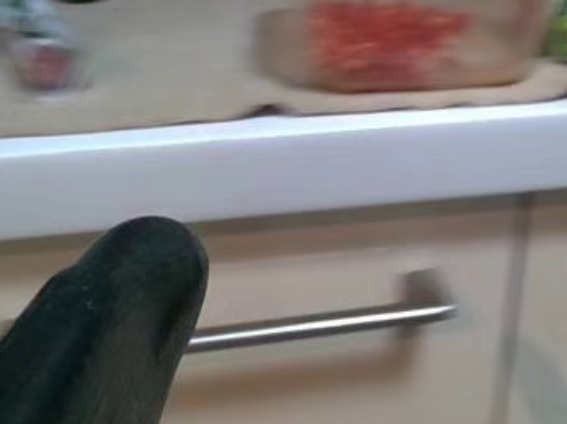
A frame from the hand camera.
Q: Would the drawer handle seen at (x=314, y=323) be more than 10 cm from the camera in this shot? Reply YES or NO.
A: YES.
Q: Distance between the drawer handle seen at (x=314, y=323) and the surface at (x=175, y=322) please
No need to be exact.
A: Approximately 21 cm.
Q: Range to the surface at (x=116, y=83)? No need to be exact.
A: Approximately 33 cm.
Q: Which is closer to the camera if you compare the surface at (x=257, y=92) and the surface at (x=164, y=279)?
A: The surface at (x=164, y=279).
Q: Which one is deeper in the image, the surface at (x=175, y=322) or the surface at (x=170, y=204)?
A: The surface at (x=170, y=204).
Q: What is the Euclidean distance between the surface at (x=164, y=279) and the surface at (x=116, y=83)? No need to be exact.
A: Approximately 26 cm.
